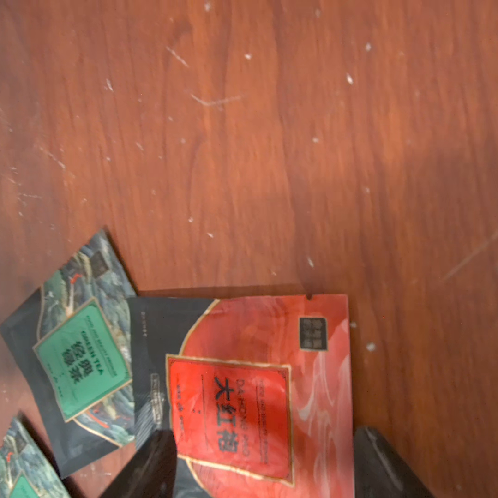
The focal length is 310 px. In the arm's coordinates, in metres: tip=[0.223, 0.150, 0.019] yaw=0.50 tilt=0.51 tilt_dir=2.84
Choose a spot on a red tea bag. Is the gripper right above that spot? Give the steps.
Red tea bag: at (270, 345)
Spot straight below the gripper: (279, 430)
Gap right in the picture ≈ -0.003 m
Gap up in the picture ≈ 0.027 m
Picture right, in the arm's axes = (cos(yaw), sin(yaw)) = (cos(0.50), sin(0.50)) = (0.878, 0.479)
Picture up, in the arm's axes = (-sin(yaw), cos(yaw)) = (-0.479, 0.878)
Move = gap right × picture right + gap up × picture up = -0.003 × (0.878, 0.479) + 0.027 × (-0.479, 0.878) = (-0.016, 0.022) m
New position = tip + move = (0.223, 0.150) + (-0.016, 0.022) = (0.207, 0.172) m
Distance to move = √((-0.016)² + 0.022²) = 0.027 m
Lined up (within 0.02 m)? 0.027 ≥ 0.02, so no
